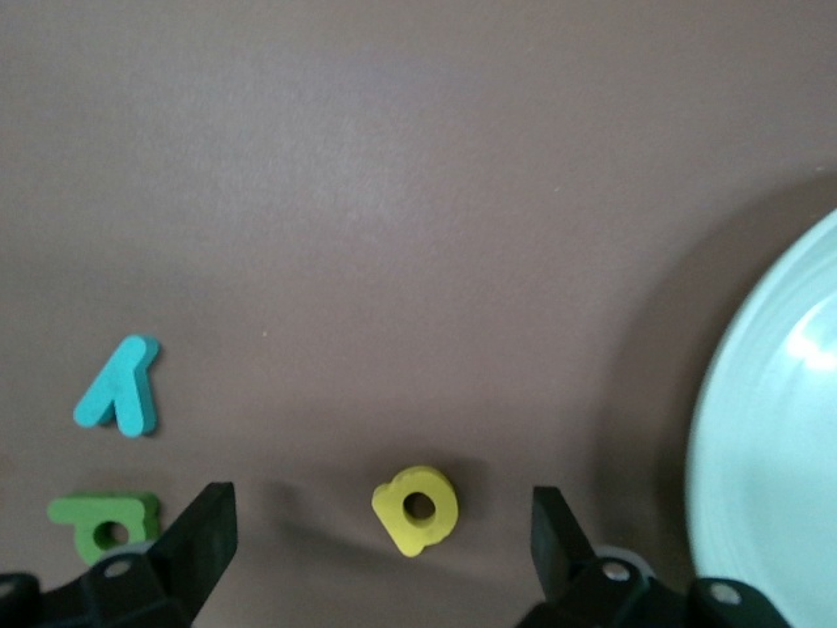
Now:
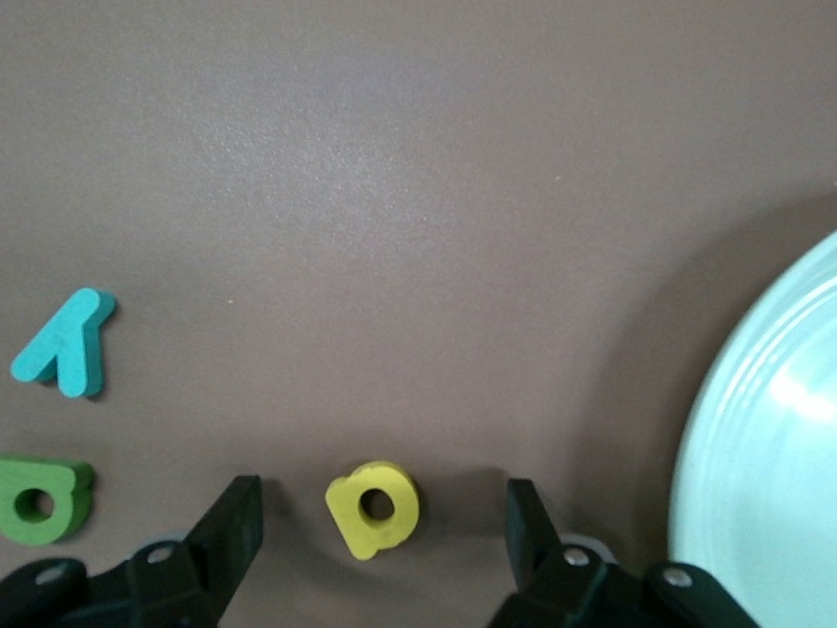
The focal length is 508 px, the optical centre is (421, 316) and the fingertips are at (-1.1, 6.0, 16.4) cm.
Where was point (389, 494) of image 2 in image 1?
[430, 496]
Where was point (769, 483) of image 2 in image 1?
[775, 452]
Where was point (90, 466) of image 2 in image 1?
[155, 496]
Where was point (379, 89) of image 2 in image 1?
[383, 98]
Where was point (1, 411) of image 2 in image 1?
[70, 454]
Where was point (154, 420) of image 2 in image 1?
[208, 449]
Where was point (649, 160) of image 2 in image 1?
[642, 162]
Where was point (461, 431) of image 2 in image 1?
[488, 431]
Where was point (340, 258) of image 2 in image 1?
[362, 283]
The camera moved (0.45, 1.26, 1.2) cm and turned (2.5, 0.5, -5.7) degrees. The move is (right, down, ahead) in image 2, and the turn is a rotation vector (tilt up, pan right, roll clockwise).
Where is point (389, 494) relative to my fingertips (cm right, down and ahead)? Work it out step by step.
Match in image 1: (430, 496)
Lens distortion: small
With the camera's turn undone = (430, 496) rotated by (-2.5, -0.5, 5.7) degrees = (406, 521)
Parallax in y = 521 - 494 = 27 px
Pixels from centre = 521 - 316 = 205 px
Depth = (focal length · move down - pixels from centre · move ahead) / parallax = (508 · 1.26 - 205 · 1.2) / 27 = (640.08 - 246) / 27 = 394.08 / 27 = 14.6 cm
Right of the camera = (x - centre x) · depth / focal length = (389 - 421) · 14.6 / 508 = -0.9 cm
Down from the camera = (y - centre y) · depth / focal length = (494 - 316) · 14.6 / 508 = 5.1 cm
Offset = (right, down, depth) - fingertips = (-0.9, 5.1, 14.6) - (-1.1, 6.0, 16.4) = (0.2, -0.9, -1.8) cm
Would closing now pinch that exact spot? maybe
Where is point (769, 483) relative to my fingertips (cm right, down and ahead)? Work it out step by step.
Match in image 1: (775, 452)
Lens distortion: small
With the camera's turn undone = (775, 452) rotated by (-2.5, -0.5, 5.7) degrees = (757, 510)
Parallax in y = 510 - 483 = 27 px
Pixels from centre = 510 - 316 = 194 px
Depth = (focal length · move down - pixels from centre · move ahead) / parallax = (508 · 1.26 - 194 · 1.2) / 27 = (640.08 - 232.8) / 27 = 407.28 / 27 = 15.1 cm
Right of the camera ≈ 10.5 cm
Down from the camera ≈ 5.0 cm
Offset = (right, down, depth) - fingertips = (10.5, 5.0, 15.1) - (-1.1, 6.0, 16.4) = (11.6, -1.0, -1.3) cm
Would closing now pinch that exact spot? no
